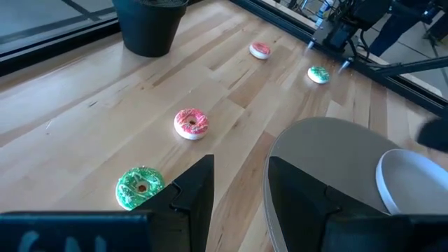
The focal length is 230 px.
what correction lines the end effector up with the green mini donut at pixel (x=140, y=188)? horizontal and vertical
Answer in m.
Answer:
Left 0.099 metres, down 0.082 metres
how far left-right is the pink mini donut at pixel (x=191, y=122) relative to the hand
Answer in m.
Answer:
Left 0.057 metres
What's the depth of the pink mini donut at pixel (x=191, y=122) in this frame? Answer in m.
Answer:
~0.308 metres
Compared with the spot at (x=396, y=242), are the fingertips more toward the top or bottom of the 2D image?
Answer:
Top
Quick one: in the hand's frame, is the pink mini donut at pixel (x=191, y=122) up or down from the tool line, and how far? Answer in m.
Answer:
Down 0.042 metres
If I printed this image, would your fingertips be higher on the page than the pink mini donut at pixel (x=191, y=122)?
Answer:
No
